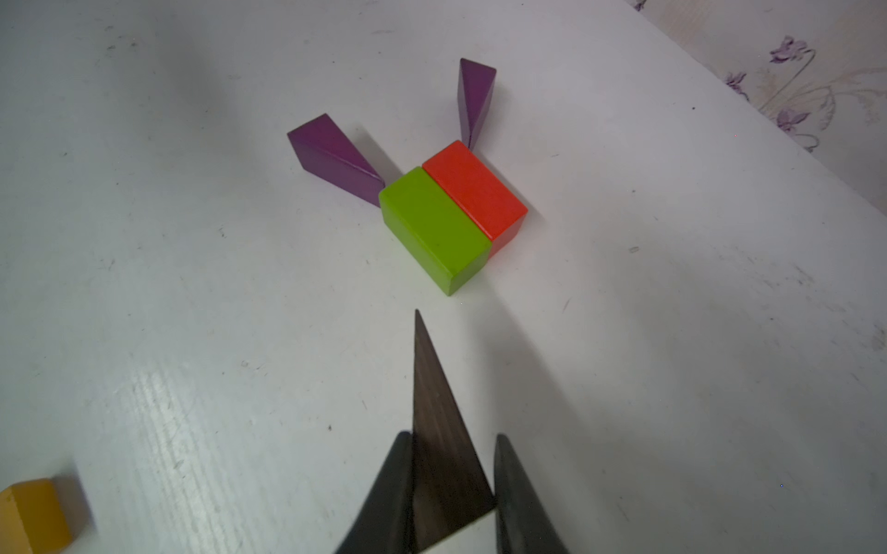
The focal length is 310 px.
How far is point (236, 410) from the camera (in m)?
0.151
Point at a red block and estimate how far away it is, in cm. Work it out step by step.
Position in the image: (473, 187)
Edge pixels: (444, 149), (510, 234)
Size in the image = √((510 − 444)² + (234 − 149)²) = 108 px
Actual size ≈ 6.0 cm
Depth = focal length × actual size ÷ size in the image = 310 × 6.0 ÷ 108 = 17.2 cm
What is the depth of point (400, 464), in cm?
7.9
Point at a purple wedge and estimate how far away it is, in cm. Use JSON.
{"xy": [336, 153], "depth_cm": 17.4}
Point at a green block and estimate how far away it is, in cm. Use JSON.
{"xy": [432, 225], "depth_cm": 16.2}
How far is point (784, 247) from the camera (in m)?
0.213
